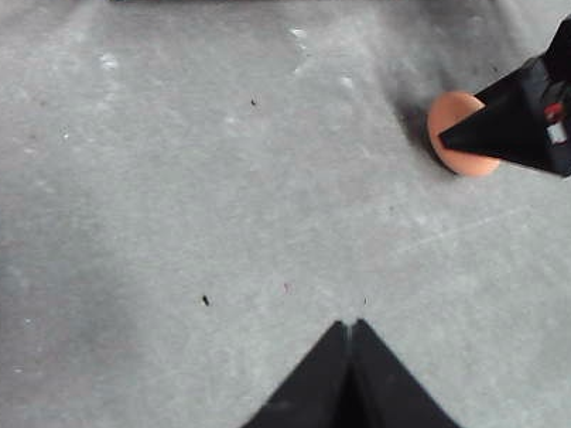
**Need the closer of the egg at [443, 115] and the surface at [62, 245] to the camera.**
Between the egg at [443, 115] and the surface at [62, 245], the one more in the foreground is the surface at [62, 245].

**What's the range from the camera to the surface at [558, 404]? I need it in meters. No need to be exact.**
The camera sees the surface at [558, 404] at a depth of 0.37 m.

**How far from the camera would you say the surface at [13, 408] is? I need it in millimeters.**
From the lens, the surface at [13, 408] is about 266 mm away.

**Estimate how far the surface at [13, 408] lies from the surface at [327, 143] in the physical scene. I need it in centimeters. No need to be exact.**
A straight line from the surface at [327, 143] to the surface at [13, 408] would be 21 cm long.

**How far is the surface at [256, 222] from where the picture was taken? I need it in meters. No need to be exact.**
The estimated depth of the surface at [256, 222] from the camera is 0.34 m.

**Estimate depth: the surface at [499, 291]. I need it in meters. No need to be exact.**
Looking through the camera, the surface at [499, 291] is about 0.39 m away.

